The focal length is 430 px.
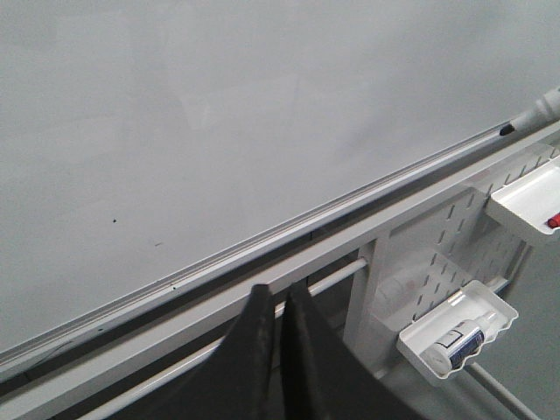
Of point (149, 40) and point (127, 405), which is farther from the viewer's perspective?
point (127, 405)

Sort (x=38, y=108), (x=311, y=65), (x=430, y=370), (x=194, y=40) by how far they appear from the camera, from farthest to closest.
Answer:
(x=430, y=370), (x=311, y=65), (x=194, y=40), (x=38, y=108)

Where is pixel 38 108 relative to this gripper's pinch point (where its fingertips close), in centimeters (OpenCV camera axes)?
(-10.3, -6.9, 6.9)

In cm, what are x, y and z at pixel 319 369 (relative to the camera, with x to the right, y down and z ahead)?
(0.7, 3.0, 7.5)

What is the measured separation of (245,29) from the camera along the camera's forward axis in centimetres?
22.3

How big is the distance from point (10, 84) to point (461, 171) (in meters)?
0.441

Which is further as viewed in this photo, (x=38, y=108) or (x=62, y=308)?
(x=62, y=308)

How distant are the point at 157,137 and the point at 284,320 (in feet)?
0.504

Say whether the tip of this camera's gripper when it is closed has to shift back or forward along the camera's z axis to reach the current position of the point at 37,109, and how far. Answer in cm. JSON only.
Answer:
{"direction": "forward", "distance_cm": 6.9}

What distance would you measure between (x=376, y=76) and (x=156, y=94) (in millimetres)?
162

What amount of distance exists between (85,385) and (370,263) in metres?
0.280

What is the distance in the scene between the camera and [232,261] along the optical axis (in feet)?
1.017

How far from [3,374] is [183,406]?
24.3 cm

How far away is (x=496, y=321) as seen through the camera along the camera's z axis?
687 mm

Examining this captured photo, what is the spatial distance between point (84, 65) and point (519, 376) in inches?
51.16

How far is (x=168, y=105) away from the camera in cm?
21.9

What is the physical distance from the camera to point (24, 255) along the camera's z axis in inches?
8.57

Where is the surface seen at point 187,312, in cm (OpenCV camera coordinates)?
(-7.0, 9.1, 32.6)

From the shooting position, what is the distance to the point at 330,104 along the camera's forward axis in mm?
291

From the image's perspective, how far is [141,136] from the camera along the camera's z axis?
0.720 ft

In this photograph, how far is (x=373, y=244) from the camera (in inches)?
16.95

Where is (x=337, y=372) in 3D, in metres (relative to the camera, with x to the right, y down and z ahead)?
(0.010, 0.031, 0.074)

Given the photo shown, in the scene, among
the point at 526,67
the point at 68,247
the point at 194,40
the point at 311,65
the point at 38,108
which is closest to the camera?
the point at 38,108

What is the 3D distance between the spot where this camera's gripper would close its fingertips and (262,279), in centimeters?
24.0

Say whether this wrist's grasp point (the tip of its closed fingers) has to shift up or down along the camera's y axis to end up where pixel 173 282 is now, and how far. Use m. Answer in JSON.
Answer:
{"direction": "down", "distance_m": 0.027}

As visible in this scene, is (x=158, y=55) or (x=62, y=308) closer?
(x=158, y=55)

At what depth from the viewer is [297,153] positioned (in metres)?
0.297
